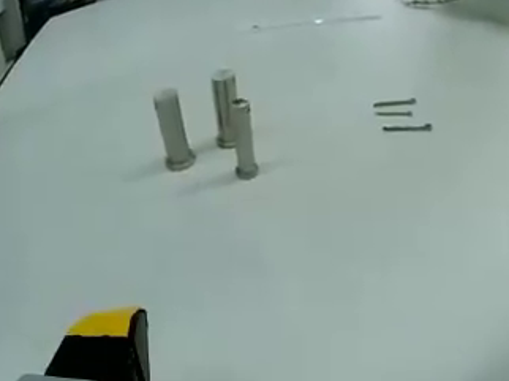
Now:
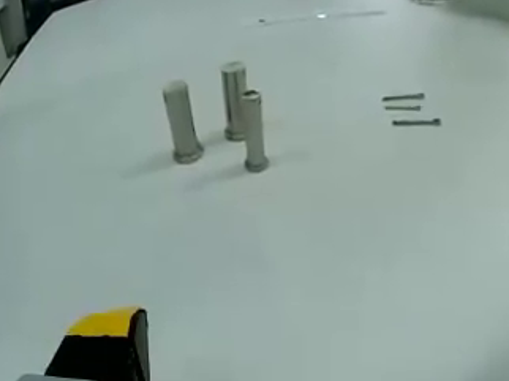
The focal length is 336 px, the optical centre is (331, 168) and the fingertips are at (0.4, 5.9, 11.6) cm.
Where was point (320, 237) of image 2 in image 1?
[310, 243]
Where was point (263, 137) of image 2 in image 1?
[253, 145]
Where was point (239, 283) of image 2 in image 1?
[230, 288]
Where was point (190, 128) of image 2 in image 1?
[181, 136]
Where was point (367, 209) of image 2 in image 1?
[357, 215]
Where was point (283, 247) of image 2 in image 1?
[274, 253]
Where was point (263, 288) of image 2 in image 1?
[253, 293]
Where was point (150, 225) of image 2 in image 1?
[144, 230]
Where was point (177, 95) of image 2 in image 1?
[168, 103]
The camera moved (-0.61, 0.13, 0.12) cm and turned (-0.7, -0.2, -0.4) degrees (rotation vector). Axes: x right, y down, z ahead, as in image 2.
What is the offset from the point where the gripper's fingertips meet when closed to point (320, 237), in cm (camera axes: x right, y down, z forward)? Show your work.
In image 1: (310, 243)
Lens distortion: small
Corrected for the turn = (310, 243) rotated by (0.7, 0.2, 0.4) degrees = (311, 239)
Disparity in x = 311 - 320 = -9 px, too small to triangulate
Estimated depth ≈ 21.5 cm
Right of the camera = (x - centre x) · depth / focal length = (320 - 331) · 21.5 / 336 = -0.7 cm
Down from the camera = (y - centre y) · depth / focal length = (237 - 168) · 21.5 / 336 = 4.4 cm
From the fingertips = (right, down, depth) - fingertips = (-0.7, 4.4, 21.5) - (0.4, 5.9, 11.6) = (-1.1, -1.5, 9.9) cm
Between the fingers? no
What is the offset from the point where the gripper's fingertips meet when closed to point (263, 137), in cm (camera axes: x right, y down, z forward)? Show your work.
In image 1: (253, 145)
Lens distortion: small
Corrected for the turn = (253, 145) rotated by (0.7, 0.2, 0.4) degrees = (254, 140)
Disparity in x = 254 - 263 = -9 px, too small to triangulate
Estimated depth ≈ 24.4 cm
Right of the camera = (x - centre x) · depth / focal length = (263 - 331) · 24.4 / 336 = -4.9 cm
Down from the camera = (y - centre y) · depth / focal length = (137 - 168) · 24.4 / 336 = -2.3 cm
From the fingertips = (right, down, depth) - fingertips = (-4.9, -2.3, 24.4) - (0.4, 5.9, 11.6) = (-5.3, -8.2, 12.8) cm
Between the fingers? no
